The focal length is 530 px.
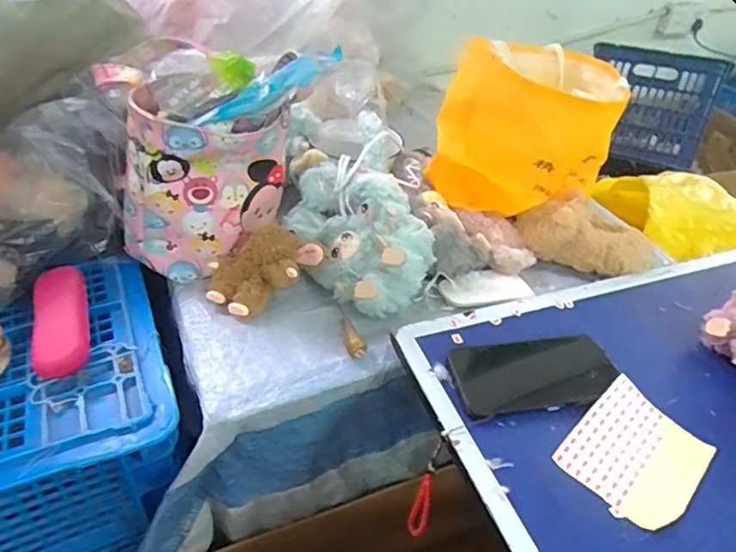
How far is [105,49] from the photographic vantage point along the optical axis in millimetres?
663

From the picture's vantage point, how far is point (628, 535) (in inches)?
16.43

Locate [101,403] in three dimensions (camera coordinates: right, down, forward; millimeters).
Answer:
(-253, 121, 504)

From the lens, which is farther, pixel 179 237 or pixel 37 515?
pixel 179 237

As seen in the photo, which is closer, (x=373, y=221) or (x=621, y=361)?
(x=621, y=361)

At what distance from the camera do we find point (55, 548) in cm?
52.8

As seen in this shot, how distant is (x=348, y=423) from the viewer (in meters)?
0.584

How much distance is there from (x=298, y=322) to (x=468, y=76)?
360mm

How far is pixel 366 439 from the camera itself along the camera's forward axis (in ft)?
2.028

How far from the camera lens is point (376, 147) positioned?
68.4cm

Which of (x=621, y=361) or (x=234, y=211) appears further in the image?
(x=234, y=211)

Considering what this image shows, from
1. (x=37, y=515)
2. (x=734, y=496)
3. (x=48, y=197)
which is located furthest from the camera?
(x=48, y=197)

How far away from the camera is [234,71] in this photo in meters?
0.575

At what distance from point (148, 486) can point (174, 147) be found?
13.41 inches

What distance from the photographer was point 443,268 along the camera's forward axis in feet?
2.146

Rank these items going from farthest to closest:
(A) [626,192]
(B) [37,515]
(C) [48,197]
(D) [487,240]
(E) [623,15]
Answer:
1. (E) [623,15]
2. (A) [626,192]
3. (D) [487,240]
4. (C) [48,197]
5. (B) [37,515]

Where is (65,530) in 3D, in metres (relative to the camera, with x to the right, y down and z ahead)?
(-0.296, 0.249, 0.522)

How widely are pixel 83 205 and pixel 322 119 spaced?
14.16 inches

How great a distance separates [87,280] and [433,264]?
0.406 m

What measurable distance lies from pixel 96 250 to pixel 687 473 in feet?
2.127

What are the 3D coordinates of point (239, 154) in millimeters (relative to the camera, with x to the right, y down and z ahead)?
(-139, -131, 575)

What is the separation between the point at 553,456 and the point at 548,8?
156.8 centimetres

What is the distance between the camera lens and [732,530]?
16.49 inches
